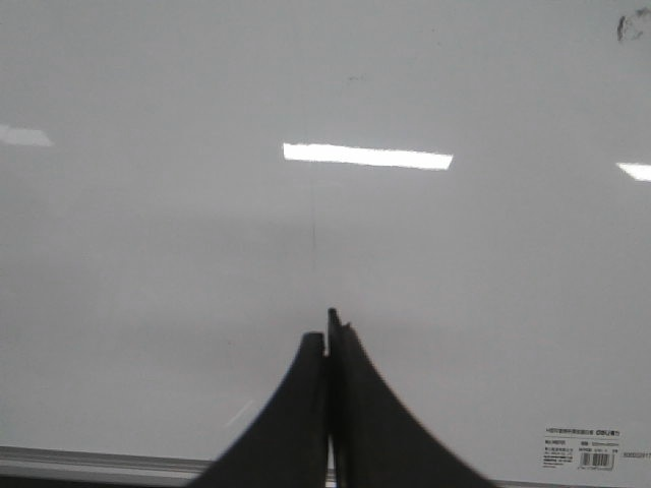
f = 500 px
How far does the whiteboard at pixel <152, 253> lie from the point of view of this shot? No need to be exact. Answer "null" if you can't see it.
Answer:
312mm
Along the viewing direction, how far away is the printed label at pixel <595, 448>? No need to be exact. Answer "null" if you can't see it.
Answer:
323mm
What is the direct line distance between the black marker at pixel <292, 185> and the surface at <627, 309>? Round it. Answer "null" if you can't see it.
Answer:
null
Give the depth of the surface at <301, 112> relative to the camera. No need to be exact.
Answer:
304mm
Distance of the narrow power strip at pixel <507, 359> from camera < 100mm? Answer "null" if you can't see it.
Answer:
null
